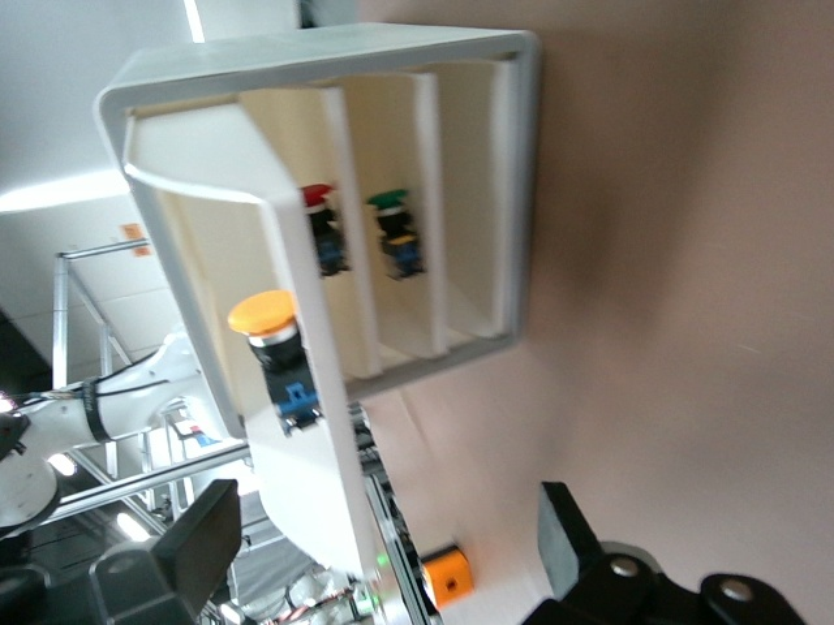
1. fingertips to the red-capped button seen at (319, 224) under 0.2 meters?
No
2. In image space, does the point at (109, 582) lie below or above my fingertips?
Below
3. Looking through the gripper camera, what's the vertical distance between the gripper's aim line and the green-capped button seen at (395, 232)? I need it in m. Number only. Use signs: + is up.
+0.113
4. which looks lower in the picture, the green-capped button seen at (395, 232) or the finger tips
The finger tips
